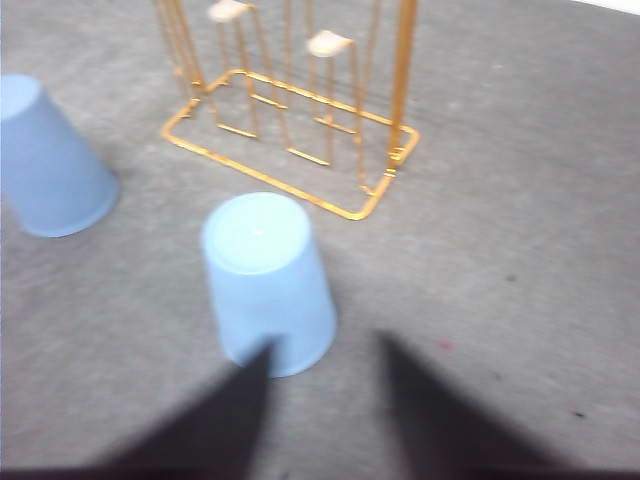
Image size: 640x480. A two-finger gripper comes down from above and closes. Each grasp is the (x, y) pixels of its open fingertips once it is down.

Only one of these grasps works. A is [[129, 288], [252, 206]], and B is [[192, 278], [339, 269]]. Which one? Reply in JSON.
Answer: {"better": "B", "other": "slips"}

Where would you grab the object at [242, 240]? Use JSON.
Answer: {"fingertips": [[192, 290], [335, 256]]}

